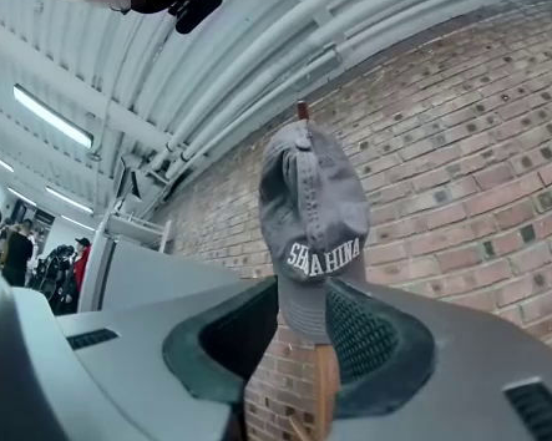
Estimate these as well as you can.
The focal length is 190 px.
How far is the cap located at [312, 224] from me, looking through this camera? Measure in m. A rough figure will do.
0.17 meters
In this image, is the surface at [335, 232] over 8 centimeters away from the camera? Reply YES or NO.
YES
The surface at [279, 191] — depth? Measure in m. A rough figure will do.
0.22 meters
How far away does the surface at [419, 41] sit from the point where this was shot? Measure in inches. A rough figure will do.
21 inches
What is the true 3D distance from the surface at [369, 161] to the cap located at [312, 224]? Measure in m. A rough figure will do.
0.57 meters
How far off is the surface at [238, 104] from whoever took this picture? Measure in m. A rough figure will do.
1.09 meters
